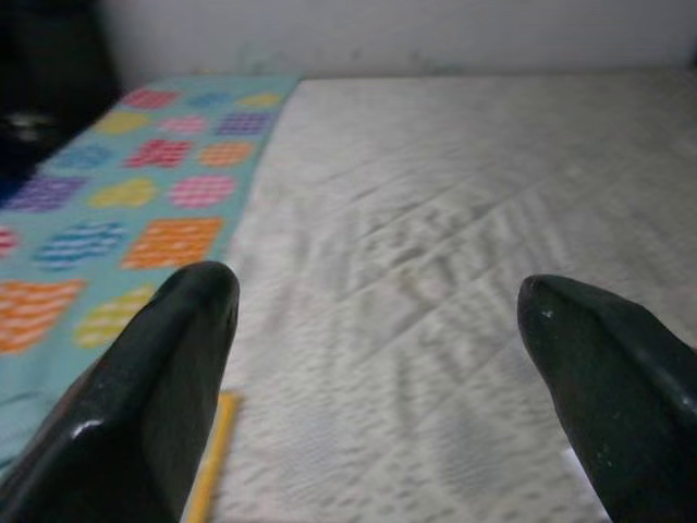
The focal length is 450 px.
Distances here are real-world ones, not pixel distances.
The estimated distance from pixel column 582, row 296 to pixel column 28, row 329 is 66.7 cm.
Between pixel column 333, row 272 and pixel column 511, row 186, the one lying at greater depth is pixel column 511, row 186.
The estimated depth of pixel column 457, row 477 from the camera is 40.1 cm.
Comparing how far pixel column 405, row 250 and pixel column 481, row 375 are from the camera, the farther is pixel column 405, row 250.
